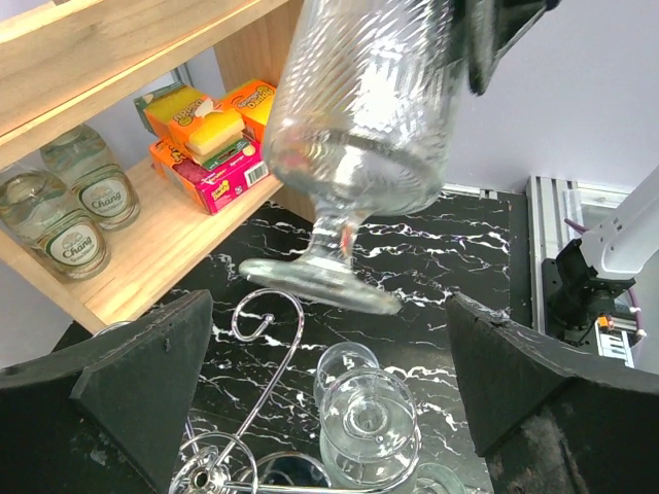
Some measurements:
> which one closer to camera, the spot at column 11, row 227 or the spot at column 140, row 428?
the spot at column 140, row 428
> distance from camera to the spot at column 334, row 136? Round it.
12 cm
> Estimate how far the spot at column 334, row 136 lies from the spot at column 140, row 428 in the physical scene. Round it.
9 cm
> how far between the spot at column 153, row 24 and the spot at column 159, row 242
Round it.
25 cm
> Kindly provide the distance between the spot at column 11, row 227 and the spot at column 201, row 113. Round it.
23 cm
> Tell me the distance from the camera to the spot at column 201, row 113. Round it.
48 cm
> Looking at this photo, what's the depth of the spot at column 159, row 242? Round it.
49 cm
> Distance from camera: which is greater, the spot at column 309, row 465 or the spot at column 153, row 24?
the spot at column 309, row 465
